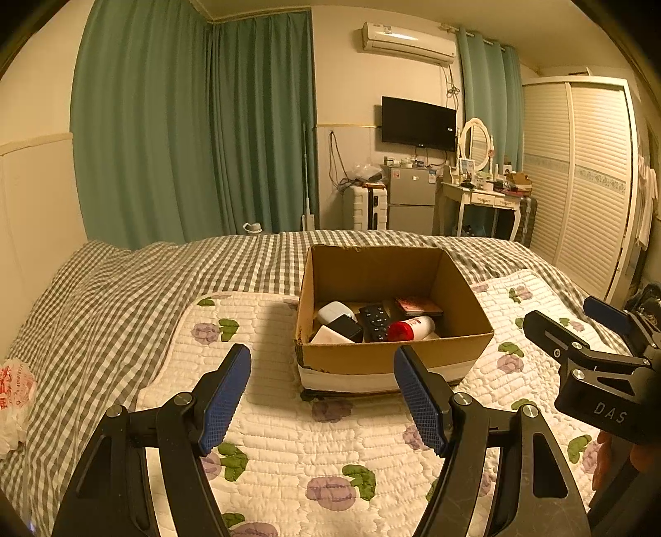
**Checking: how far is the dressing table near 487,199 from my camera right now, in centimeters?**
roughly 173.1 centimeters

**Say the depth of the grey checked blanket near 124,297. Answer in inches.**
roughly 14.6 inches

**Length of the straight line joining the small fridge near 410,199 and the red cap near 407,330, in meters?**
roughly 1.801 meters

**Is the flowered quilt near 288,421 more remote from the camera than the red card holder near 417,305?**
no

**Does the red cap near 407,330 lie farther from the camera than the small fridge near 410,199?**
no

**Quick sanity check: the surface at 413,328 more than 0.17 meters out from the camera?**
yes

